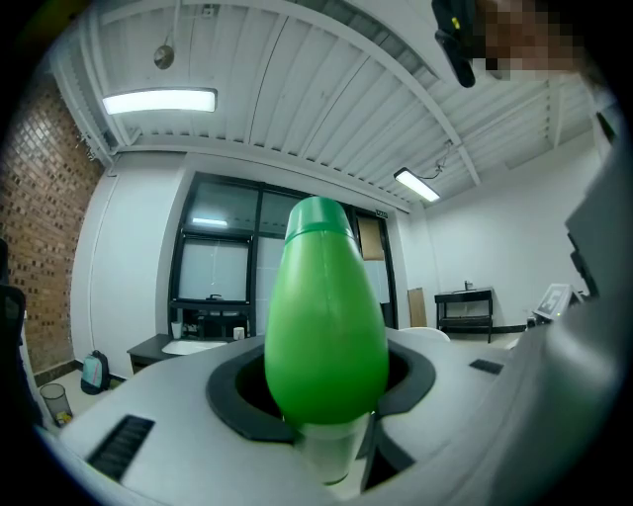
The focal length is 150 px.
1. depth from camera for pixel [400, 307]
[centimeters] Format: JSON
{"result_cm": 251.0}
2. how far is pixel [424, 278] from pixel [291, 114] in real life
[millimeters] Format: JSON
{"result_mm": 3480}
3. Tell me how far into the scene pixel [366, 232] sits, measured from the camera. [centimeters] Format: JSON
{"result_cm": 272.8}
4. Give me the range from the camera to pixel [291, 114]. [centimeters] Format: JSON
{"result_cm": 125.0}
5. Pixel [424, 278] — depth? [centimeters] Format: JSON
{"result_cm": 264.8}
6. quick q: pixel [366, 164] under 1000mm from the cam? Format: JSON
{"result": false}
